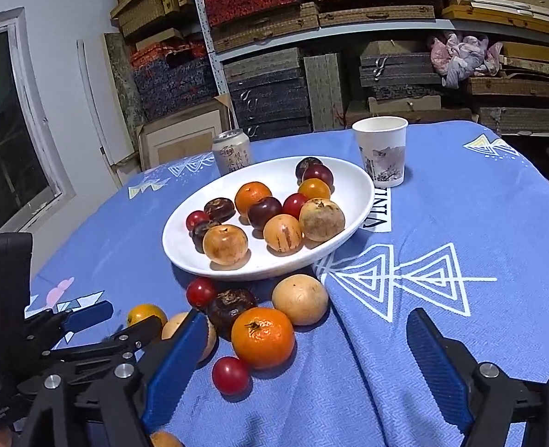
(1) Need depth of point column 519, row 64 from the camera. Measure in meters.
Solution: 0.72
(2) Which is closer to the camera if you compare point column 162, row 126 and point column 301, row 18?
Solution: point column 301, row 18
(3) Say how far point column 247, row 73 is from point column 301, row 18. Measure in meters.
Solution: 0.39
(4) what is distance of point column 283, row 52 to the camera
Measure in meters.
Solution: 1.19
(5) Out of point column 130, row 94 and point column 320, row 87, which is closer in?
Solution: point column 320, row 87
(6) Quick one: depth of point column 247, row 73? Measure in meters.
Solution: 1.29
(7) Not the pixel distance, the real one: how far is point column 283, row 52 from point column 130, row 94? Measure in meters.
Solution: 0.99
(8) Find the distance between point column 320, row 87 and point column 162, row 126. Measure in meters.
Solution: 0.89
